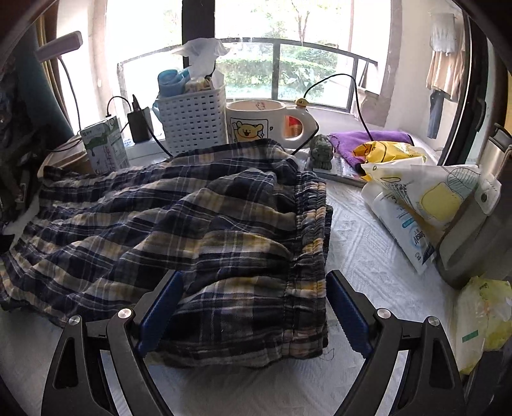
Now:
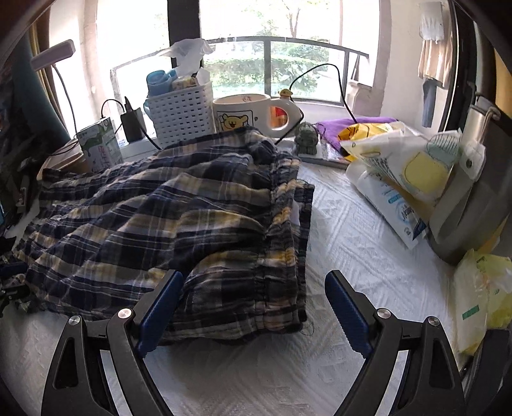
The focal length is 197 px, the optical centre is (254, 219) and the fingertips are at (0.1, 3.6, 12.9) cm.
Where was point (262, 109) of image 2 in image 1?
[277, 118]
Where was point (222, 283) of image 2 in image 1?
[252, 311]
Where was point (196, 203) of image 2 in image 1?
[219, 223]
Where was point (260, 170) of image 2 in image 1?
[285, 191]
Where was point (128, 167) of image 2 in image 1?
[138, 172]
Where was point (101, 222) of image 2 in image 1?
[113, 236]
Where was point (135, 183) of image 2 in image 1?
[148, 193]
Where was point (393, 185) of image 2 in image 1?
[407, 209]
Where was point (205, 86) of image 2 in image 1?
[220, 90]
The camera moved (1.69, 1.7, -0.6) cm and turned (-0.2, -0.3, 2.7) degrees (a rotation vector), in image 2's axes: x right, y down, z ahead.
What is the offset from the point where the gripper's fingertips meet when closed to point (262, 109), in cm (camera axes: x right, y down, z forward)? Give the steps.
In image 1: (277, 118)
Lens distortion: too large to triangulate
Depth ≈ 26.6 cm
Right of the camera ≈ 1.2 cm
Down from the camera ≈ -16.7 cm
Offset = (right, down, depth) - fingertips = (1.2, -16.7, 26.6) - (0.1, 3.6, 12.9) = (1.1, -20.3, 13.7) cm
Between the fingers? no
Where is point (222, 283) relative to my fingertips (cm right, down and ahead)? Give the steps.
In image 1: (252, 311)
Lens distortion: too large to triangulate
Depth ≈ 10.3 cm
Right of the camera ≈ -1.8 cm
Down from the camera ≈ 3.5 cm
Offset = (right, down, depth) - fingertips = (-1.8, 3.5, 10.3) - (0.1, 3.6, 12.9) = (-1.9, -0.1, -2.6) cm
Between the fingers? yes
